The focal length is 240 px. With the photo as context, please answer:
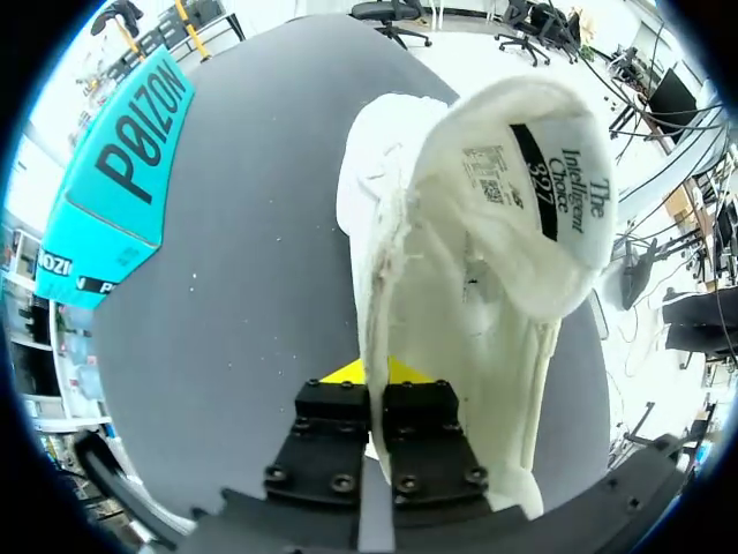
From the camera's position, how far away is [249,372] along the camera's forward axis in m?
0.171

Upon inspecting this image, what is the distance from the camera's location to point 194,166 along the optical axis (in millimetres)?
231

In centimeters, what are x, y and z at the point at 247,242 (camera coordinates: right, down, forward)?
(-11.5, -2.6, 19.8)

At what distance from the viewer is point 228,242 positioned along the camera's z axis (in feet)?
0.653

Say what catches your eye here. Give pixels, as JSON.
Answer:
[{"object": "tongue", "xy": [542, 173]}]

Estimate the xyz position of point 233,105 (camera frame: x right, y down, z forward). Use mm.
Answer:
(-214, -252, 258)

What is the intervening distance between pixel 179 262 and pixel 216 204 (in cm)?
7.5

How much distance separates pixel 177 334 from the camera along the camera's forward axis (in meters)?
0.181

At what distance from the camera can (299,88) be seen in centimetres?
25.2

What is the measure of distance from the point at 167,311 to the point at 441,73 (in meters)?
0.456

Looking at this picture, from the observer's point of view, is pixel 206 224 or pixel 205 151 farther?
pixel 205 151

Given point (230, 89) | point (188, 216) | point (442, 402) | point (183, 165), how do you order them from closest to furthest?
1. point (442, 402)
2. point (188, 216)
3. point (183, 165)
4. point (230, 89)

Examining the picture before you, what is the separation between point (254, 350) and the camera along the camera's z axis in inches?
6.89

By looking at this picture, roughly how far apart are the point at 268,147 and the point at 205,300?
0.569ft

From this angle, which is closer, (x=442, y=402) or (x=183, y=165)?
(x=442, y=402)

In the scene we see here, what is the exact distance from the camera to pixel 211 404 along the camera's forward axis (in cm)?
16.4

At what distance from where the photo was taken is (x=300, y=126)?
0.230 metres

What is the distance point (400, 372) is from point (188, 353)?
211 mm
